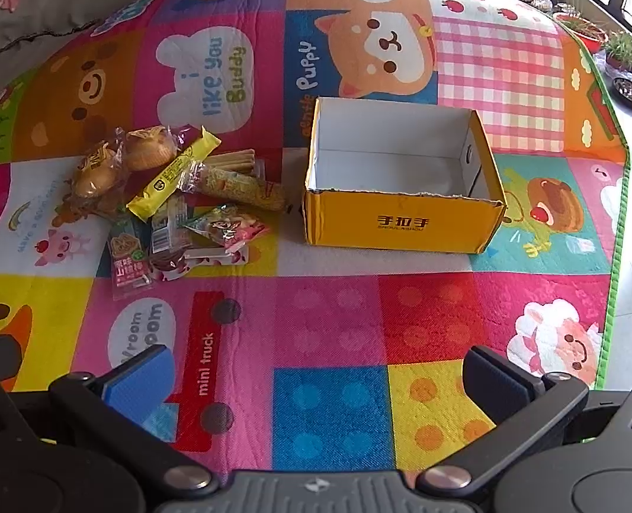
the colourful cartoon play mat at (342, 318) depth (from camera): 411 millimeters
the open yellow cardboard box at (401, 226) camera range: 428 millimeters
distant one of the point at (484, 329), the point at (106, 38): the point at (106, 38)
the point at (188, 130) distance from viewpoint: 531 millimeters
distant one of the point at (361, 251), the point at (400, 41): the point at (400, 41)
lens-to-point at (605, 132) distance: 549 millimeters
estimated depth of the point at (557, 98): 539 millimeters
